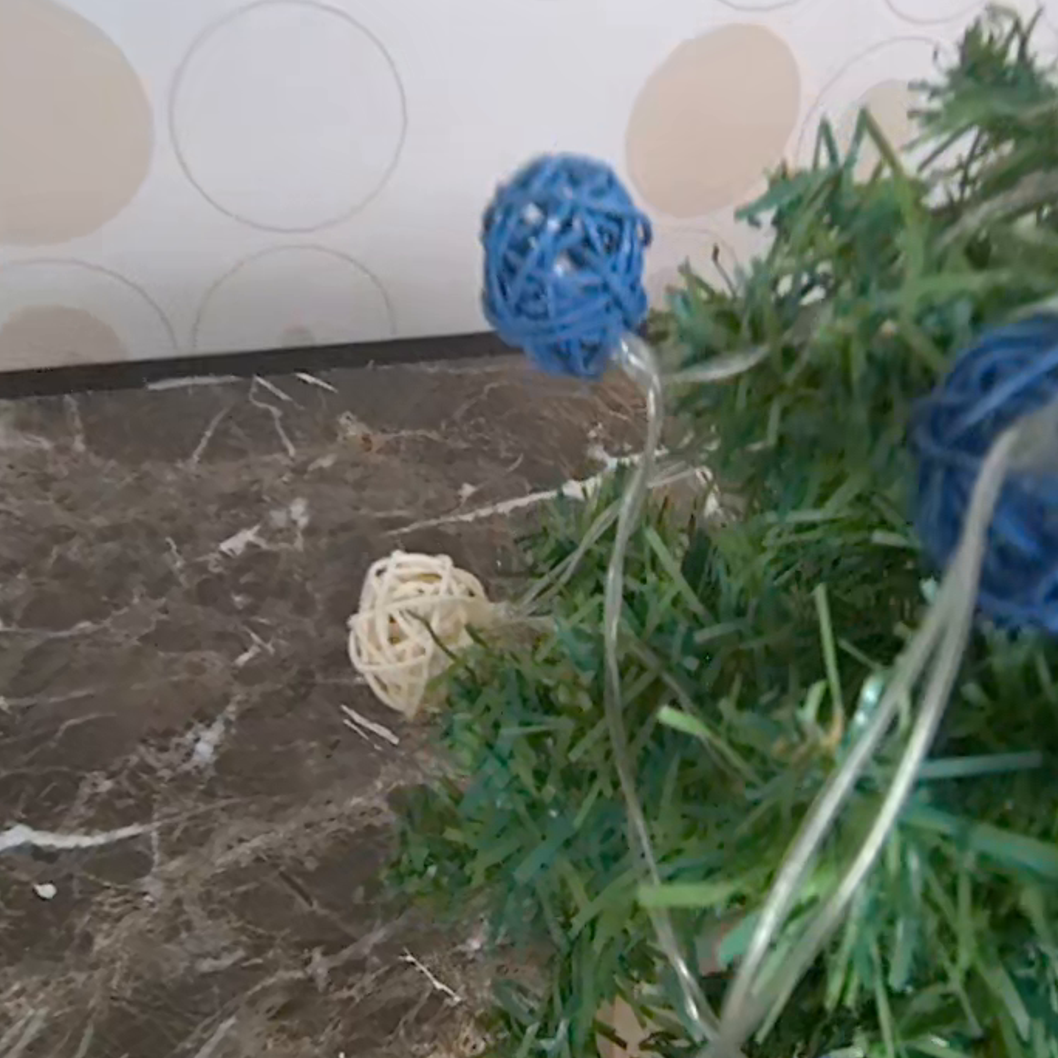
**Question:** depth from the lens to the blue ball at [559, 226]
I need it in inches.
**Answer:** approx. 5.4 inches

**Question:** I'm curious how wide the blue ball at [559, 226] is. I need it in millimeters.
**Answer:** approx. 21 millimeters

